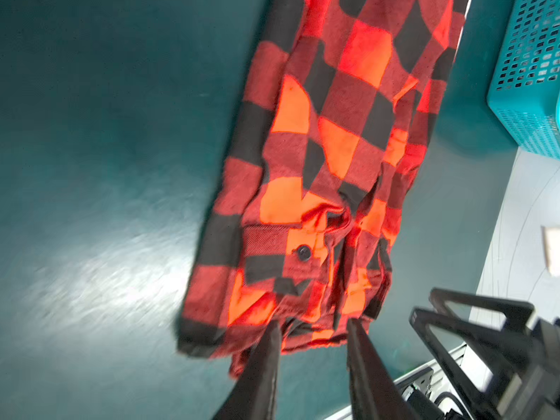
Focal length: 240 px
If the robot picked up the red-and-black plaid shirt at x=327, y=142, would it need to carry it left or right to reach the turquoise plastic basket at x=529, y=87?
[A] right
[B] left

A

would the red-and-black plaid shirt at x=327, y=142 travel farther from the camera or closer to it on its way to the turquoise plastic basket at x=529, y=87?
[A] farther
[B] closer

A

